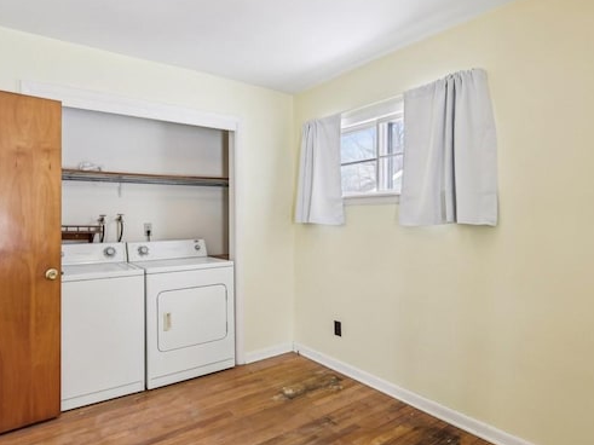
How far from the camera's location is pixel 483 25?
2.26 m

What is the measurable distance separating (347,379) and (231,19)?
269 cm

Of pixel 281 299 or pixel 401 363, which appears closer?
pixel 401 363

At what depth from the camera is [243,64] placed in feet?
9.42

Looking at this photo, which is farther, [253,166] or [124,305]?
[253,166]

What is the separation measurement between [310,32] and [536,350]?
2.23 meters

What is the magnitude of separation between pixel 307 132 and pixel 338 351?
191 cm

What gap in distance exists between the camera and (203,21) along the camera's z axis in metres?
2.21

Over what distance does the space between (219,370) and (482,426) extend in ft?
6.16

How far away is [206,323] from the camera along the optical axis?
298 centimetres

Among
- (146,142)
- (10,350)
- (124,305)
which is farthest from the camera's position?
(146,142)

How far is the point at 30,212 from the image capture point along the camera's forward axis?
214cm

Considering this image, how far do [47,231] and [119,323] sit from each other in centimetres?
79

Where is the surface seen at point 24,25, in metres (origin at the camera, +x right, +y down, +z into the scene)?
(-1.68, -1.22, 2.16)

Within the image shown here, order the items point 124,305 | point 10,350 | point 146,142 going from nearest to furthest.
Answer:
point 10,350 < point 124,305 < point 146,142

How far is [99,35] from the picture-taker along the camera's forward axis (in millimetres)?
2327

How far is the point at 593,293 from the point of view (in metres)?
1.88

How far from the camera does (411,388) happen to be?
263cm

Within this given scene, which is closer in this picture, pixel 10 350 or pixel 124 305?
pixel 10 350

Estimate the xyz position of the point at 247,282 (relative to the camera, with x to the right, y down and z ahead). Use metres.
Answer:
(-0.45, 0.53, 3.30)

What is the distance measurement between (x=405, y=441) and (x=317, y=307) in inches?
54.0

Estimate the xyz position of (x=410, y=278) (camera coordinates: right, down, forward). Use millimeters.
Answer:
(766, 385, 2638)

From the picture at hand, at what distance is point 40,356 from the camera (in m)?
2.17
